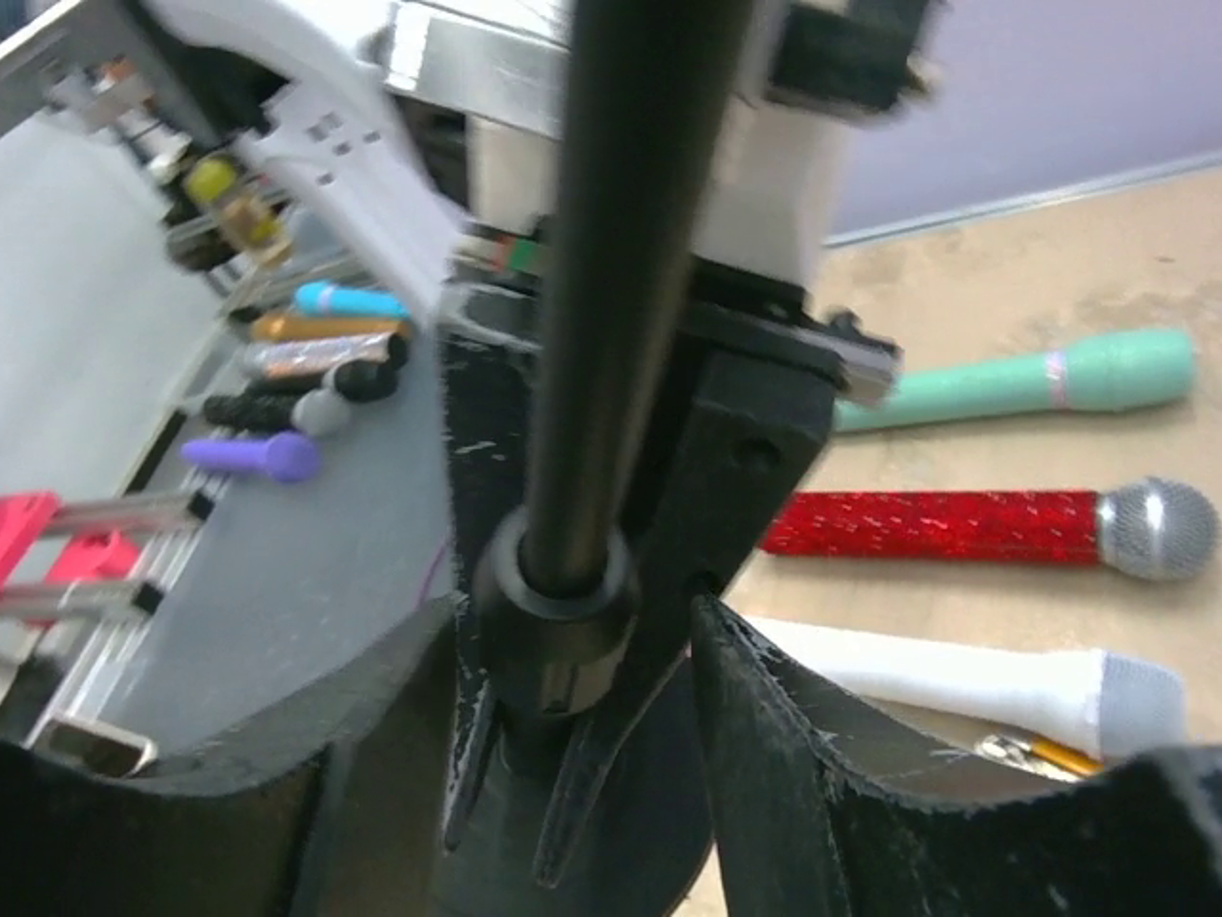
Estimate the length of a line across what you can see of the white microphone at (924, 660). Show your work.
Physical span ≈ 21.3 cm
Opposite edges: (752, 617), (1185, 725)
Span in pixels = √((1185 − 752)² + (725 − 617)²) = 446 px
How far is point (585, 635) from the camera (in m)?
0.11
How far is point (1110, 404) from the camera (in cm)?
46.8
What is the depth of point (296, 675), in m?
0.65
